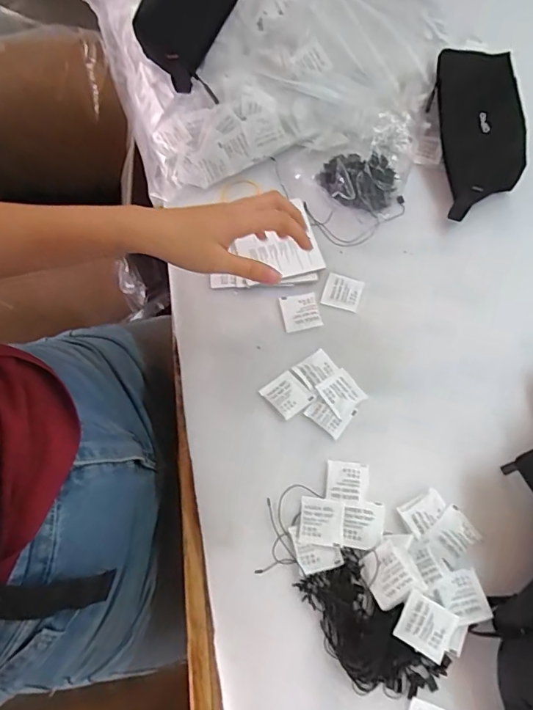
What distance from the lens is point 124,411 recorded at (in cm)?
49.0

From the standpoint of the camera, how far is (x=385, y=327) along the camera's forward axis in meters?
0.514

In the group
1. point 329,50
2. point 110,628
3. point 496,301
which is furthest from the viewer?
point 329,50

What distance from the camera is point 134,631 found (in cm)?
45.9

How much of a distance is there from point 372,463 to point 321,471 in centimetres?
5.0

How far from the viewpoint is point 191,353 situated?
503mm

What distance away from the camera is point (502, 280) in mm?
525

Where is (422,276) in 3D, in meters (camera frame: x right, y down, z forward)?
(0.175, -0.089, 0.538)

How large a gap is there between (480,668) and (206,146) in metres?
0.584

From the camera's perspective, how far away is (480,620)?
1.313ft

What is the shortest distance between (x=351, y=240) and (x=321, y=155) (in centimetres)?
12.4

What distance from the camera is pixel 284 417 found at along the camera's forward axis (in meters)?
0.469

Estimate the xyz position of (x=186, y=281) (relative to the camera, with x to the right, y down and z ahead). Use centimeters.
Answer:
(-8.9, -8.2, 53.4)

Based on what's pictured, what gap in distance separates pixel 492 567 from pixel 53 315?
0.710 meters

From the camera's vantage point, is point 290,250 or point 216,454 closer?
point 216,454

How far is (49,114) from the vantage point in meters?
0.989

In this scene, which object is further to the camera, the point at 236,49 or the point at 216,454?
the point at 236,49

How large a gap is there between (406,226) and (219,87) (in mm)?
270

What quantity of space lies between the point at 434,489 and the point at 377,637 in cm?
13.8

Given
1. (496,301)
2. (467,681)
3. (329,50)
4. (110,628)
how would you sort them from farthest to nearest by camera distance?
(329,50), (496,301), (110,628), (467,681)

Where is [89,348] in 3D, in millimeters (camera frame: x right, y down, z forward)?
(-201, -7, 543)

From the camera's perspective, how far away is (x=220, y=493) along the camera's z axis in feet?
1.506

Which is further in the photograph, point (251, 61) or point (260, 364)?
point (251, 61)
